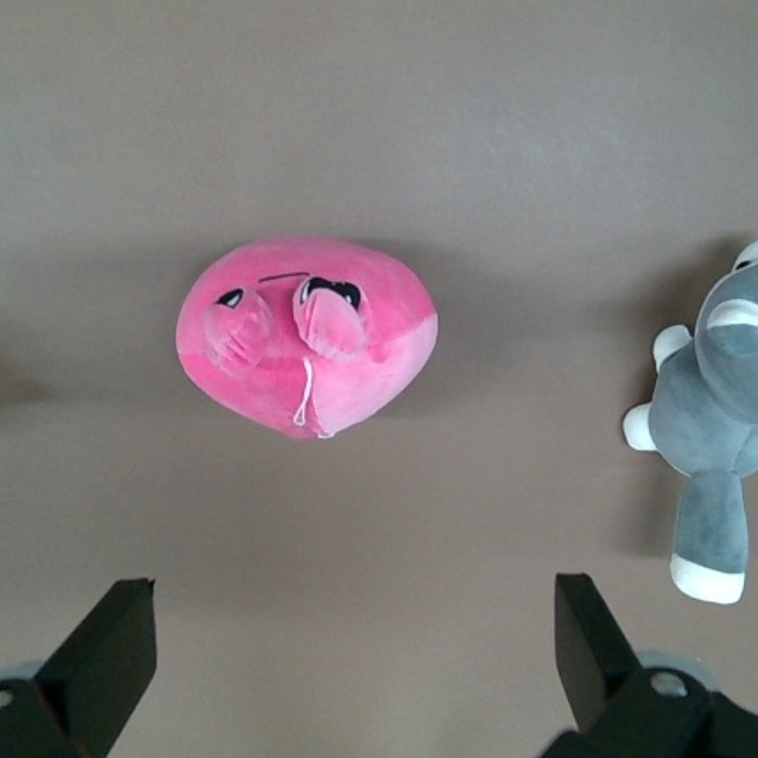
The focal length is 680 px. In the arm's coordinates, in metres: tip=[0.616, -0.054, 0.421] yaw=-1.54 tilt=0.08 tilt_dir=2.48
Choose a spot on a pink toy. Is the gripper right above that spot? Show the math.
Pink toy: at (310, 333)
Where the gripper would land: (403, 346)
Error right in the image ≈ -0.051 m
Error up in the image ≈ 0.022 m
Image right, in the arm's axes = (cos(yaw), sin(yaw)) = (cos(-1.54), sin(-1.54)) = (0.031, -1.000)
Image up, in the arm's axes = (-sin(yaw), cos(yaw)) = (1.000, 0.031)
Move = error right · image right + error up · image up = -0.051 · (0.031, -1.000) + 0.022 · (1.000, 0.031) = (0.020, 0.052) m
Target = tip + move = (0.616, -0.054) + (0.020, 0.052) = (0.636, -0.002) m
Length of the move = √(0.020² + 0.052²) = 0.056 m
Lined up (within 0.02 m)? 0.056 ≥ 0.02, so no
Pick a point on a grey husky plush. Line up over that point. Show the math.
Grey husky plush: at (755, 393)
Where the gripper would land: (403, 346)
Error right in the image ≈ 0.235 m
Error up in the image ≈ -0.031 m
Image right, in the arm's axes = (cos(yaw), sin(yaw)) = (cos(-1.54), sin(-1.54)) = (0.031, -1.000)
Image up, in the arm's axes = (-sin(yaw), cos(yaw)) = (1.000, 0.031)
Move = error right · image right + error up · image up = 0.235 · (0.031, -1.000) + (-0.031) · (1.000, 0.031) = (-0.024, -0.236) m
Target = tip + move = (0.616, -0.054) + (-0.024, -0.236) = (0.592, -0.290) m
Length of the move = √((-0.024)² + (-0.236)²) = 0.237 m
Lined up already (within 0.02 m)? 0.237 ≥ 0.02, so no
